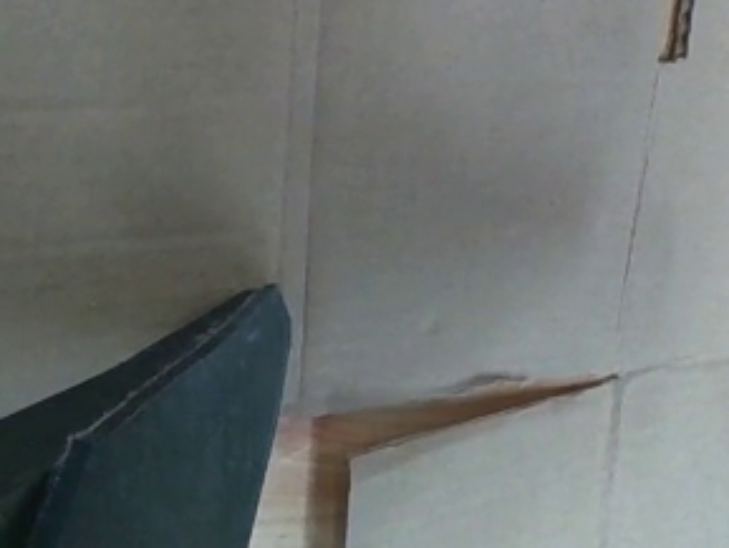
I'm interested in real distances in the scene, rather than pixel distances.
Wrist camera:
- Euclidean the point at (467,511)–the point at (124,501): 10.0 centimeters.
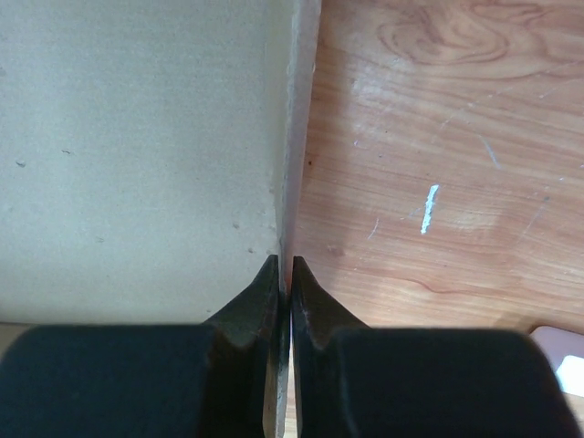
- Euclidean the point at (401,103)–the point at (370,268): 8.3 centimeters.
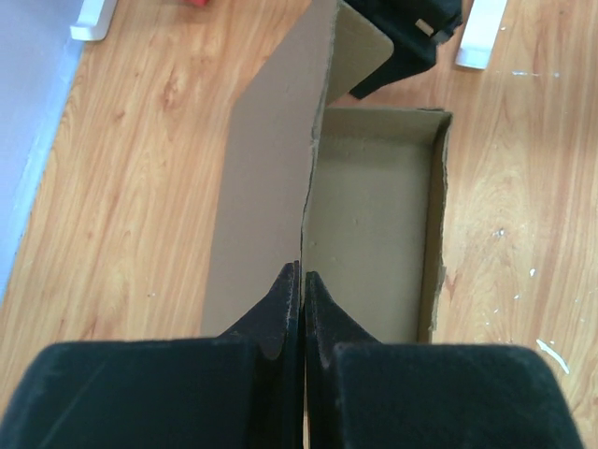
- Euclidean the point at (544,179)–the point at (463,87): 11.7 centimeters.
